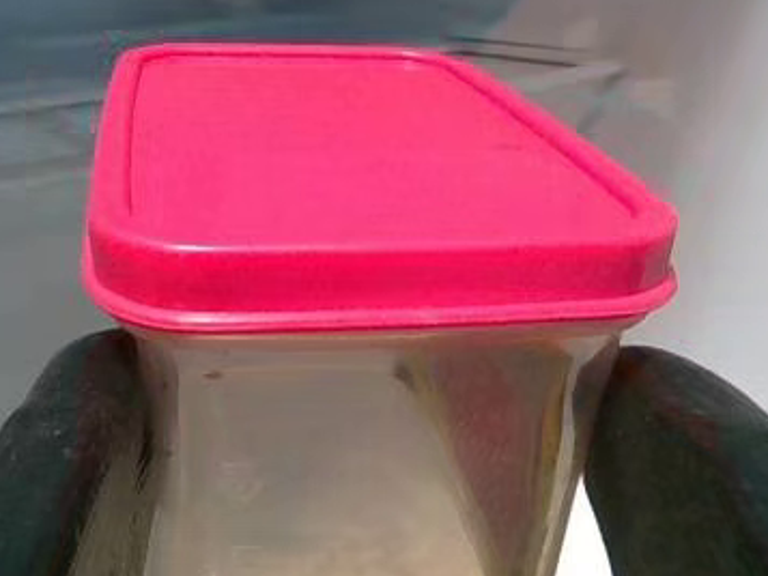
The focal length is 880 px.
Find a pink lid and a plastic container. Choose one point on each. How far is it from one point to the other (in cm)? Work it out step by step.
Pink lid: pixel (285, 188), depth ≈ 9.4 cm
Plastic container: pixel (375, 271), depth ≈ 8.1 cm
Offset across the image ≈ 1.3 cm
Depth offset = 9.4 − 8.1 = 1.3 cm
Distance = √(offset across the image² + depth offset²) = √(1.3² + 1.3²) = 1.8 cm
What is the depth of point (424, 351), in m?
0.092
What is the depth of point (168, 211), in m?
0.086
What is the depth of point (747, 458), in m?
0.072
